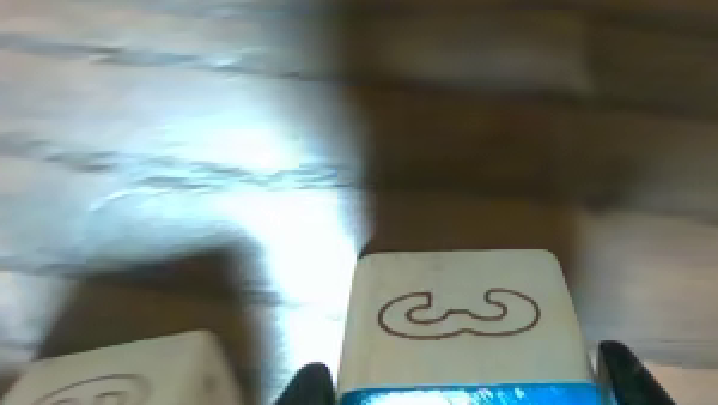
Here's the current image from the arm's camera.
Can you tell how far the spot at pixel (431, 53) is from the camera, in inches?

About 4.0 in

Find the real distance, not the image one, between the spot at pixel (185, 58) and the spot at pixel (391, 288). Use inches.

About 1.6 in

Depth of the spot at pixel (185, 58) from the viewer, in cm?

About 10.5 cm

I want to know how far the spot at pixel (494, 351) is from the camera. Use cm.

About 8.7 cm

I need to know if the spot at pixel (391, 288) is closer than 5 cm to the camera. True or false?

False

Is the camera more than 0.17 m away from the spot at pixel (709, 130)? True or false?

False

